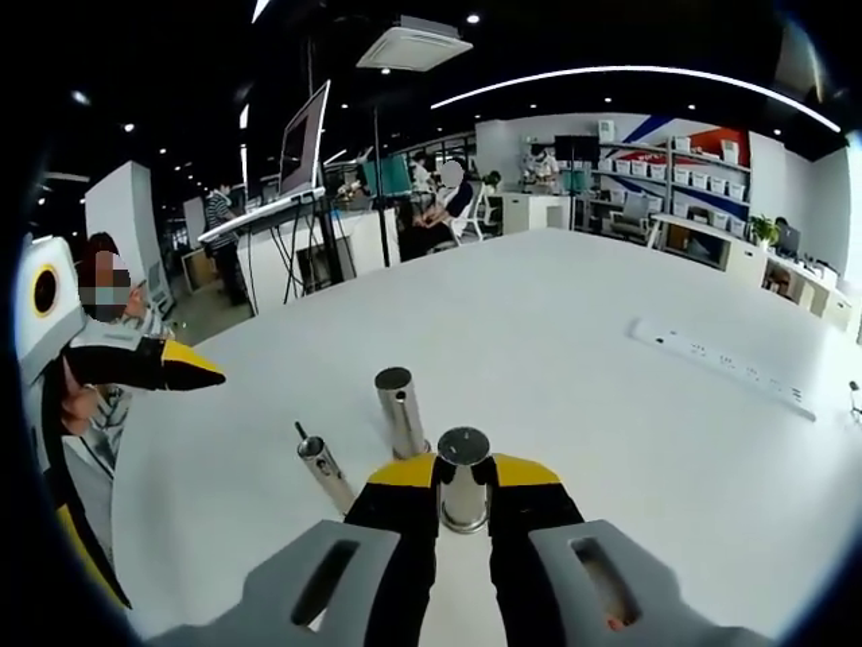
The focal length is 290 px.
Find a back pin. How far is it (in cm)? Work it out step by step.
Pixel: (399, 409)
Edge pixels: (386, 416), (418, 408)
Apparent span = sqrt((418 - 386)**2 + (416 - 408)**2) = 33 px
Physical span ~ 1.7 cm
Distance = focal length * physical span / apparent span = 290 * 1.7 / 33 = 14.9 cm
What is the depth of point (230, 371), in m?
0.262
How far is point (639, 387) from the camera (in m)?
0.205
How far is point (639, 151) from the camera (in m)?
3.269
